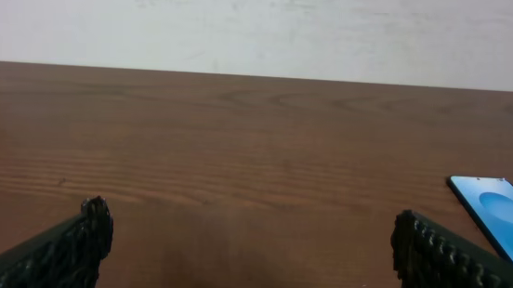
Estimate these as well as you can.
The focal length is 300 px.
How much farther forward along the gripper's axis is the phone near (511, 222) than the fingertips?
Approx. 6.5 inches.

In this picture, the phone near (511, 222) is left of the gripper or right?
I'm going with right.

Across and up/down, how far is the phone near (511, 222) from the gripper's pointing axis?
It's 10.7 inches right and 6.3 inches down.

